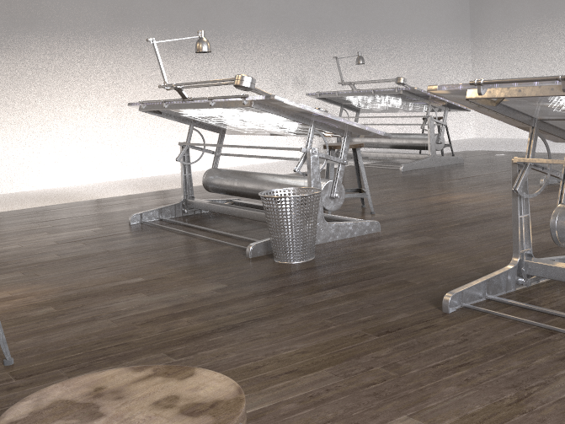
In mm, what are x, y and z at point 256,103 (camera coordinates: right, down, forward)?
(-151, -624, 4264)

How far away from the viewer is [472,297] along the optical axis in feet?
10.2

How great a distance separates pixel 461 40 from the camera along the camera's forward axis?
478 inches

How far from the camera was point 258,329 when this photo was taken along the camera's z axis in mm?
2984

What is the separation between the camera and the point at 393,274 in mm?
3683

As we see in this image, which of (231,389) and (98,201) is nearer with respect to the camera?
(231,389)

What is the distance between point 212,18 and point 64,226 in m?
4.62

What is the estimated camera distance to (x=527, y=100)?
2.86 m

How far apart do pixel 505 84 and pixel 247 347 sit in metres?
1.36

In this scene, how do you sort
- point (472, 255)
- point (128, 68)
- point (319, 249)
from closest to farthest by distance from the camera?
1. point (472, 255)
2. point (319, 249)
3. point (128, 68)

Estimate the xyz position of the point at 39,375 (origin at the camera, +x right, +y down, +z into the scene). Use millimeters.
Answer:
(-825, 551, 2661)

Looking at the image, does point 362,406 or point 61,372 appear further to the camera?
point 61,372

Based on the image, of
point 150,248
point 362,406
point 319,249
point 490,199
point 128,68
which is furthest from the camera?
point 128,68

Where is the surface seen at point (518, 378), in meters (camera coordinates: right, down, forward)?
(0.72, 0.51, 2.31)

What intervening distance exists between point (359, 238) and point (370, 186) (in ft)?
8.06

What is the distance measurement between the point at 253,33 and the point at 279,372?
7963mm

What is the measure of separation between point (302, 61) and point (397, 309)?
25.4ft

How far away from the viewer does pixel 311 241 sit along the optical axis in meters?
4.09

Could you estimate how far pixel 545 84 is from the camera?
2.58m

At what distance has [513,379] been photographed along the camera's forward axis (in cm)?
231

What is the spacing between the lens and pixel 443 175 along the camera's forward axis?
24.6ft

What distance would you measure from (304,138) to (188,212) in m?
4.86
